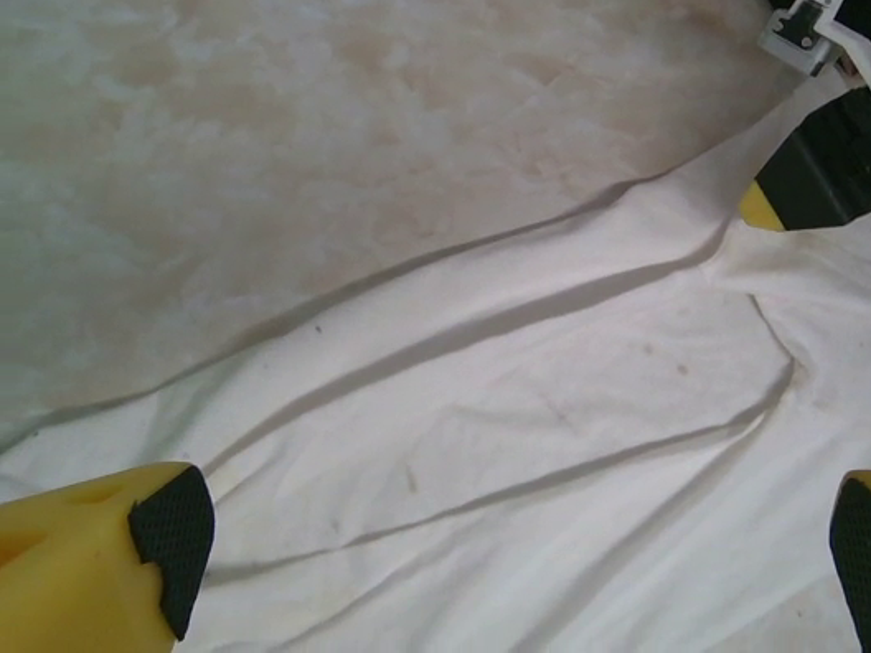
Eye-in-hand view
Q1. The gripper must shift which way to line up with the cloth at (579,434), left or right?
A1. Right.

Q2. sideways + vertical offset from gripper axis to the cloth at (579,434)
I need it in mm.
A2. Right 34 mm / down 174 mm.

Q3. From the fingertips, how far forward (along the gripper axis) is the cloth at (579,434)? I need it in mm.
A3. About 216 mm.

